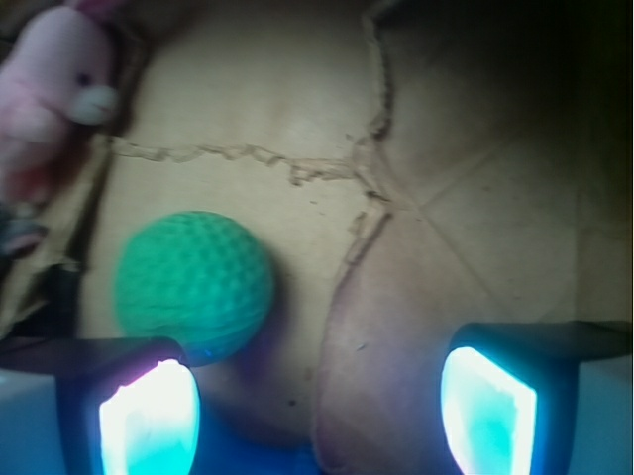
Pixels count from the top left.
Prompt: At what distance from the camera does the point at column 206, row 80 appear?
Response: The point at column 206, row 80 sits about 12.8 centimeters away.

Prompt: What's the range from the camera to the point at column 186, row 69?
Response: Its depth is about 13.2 centimeters.

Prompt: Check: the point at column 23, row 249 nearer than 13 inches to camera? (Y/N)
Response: Y

